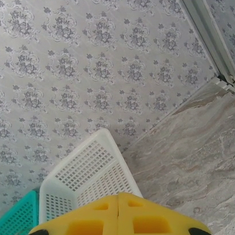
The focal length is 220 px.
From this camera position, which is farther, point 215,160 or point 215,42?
point 215,42

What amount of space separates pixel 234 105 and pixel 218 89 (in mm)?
77

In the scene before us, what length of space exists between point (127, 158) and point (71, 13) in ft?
1.309

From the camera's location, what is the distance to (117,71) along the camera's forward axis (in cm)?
56.2

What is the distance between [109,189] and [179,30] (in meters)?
0.448

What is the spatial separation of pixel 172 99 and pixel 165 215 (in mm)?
602

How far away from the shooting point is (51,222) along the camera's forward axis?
68mm

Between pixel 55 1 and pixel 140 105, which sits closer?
pixel 55 1

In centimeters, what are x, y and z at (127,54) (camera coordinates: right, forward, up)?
(2.4, 54.8, 15.4)

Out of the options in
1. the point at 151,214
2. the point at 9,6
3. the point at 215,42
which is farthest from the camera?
the point at 215,42

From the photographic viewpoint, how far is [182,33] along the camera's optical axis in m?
0.559

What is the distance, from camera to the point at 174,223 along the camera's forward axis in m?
0.066

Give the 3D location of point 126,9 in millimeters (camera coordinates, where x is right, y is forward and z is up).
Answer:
(19, 496, 240)

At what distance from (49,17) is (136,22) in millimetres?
194

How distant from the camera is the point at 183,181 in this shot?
487 mm

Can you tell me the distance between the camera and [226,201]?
0.409 metres

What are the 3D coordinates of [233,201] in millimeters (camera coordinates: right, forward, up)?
(210, 401, -152)

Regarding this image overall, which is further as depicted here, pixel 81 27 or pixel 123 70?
pixel 123 70

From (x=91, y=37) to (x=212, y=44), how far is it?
30.6cm

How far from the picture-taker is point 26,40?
473mm

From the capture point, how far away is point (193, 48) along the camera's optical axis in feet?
1.926

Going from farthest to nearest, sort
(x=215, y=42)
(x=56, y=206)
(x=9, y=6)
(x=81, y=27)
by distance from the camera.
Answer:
1. (x=56, y=206)
2. (x=215, y=42)
3. (x=81, y=27)
4. (x=9, y=6)

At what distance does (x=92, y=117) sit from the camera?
608 mm
